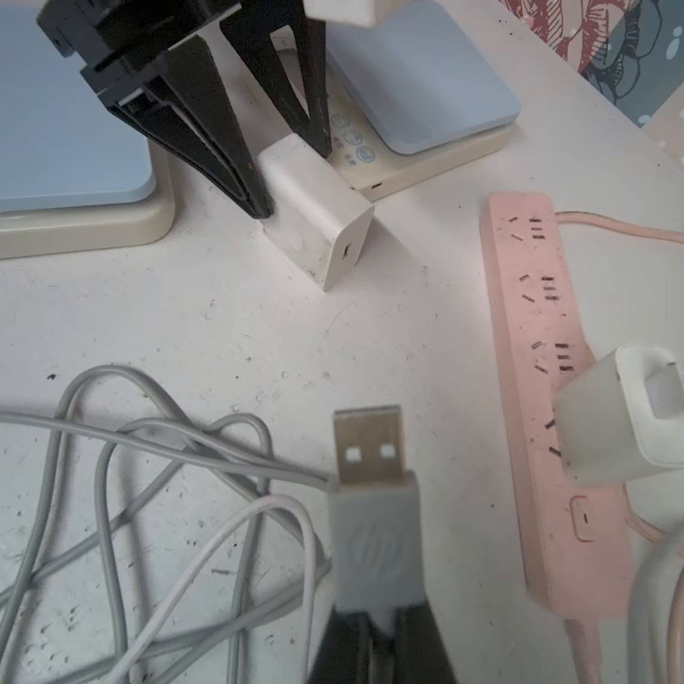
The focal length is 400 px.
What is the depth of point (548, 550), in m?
0.186
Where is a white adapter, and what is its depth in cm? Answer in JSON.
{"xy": [620, 442], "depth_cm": 15.9}
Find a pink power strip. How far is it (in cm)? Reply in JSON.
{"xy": [572, 522], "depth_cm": 19.2}
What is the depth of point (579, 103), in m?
0.393
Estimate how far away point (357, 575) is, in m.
0.071
